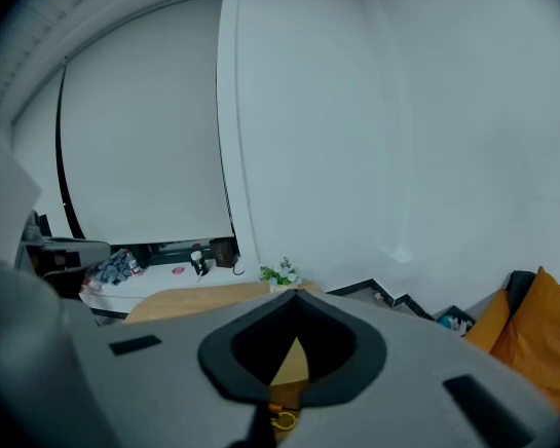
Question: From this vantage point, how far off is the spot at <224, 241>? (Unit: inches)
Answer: About 40.2 in

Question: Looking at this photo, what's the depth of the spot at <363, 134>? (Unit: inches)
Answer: About 28.4 in

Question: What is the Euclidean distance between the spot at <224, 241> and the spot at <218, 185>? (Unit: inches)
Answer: About 14.8 in

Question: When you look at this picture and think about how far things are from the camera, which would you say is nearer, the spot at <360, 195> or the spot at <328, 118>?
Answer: The spot at <328, 118>

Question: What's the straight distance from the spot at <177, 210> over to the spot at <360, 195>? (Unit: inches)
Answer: About 44.8 in

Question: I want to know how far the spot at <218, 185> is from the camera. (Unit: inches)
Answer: About 33.9 in

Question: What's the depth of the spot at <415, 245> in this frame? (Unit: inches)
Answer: About 29.7 in

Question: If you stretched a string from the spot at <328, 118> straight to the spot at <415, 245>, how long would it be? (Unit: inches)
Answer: About 36.0 in

